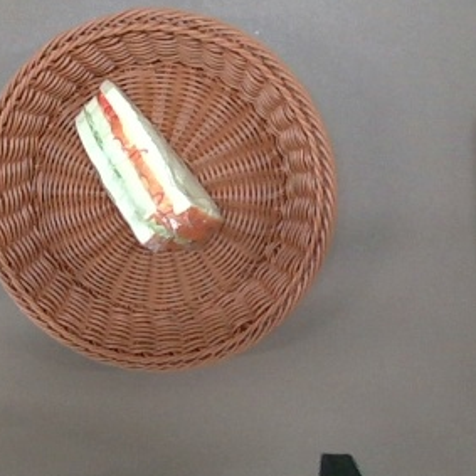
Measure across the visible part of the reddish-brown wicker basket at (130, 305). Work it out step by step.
Physical size ≈ 29.2 cm
Edges: (76, 349), (236, 29)
Size in pixels = √((236 - 76)² + (349 - 29)²) = 358 px
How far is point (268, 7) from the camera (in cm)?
54.4
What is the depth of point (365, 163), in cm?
56.8
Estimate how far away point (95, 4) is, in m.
0.55
